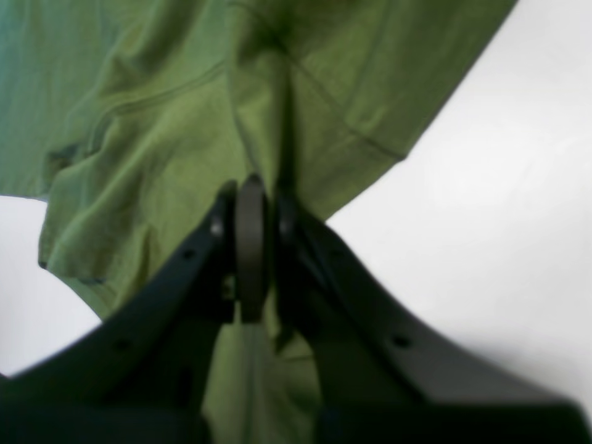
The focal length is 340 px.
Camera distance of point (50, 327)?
Approximately 198 mm.
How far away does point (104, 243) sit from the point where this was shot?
Approximately 167 mm.
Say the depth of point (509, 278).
Approximately 107 mm.
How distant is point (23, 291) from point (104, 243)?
Approximately 104 mm.
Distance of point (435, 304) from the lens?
Approximately 114 mm.
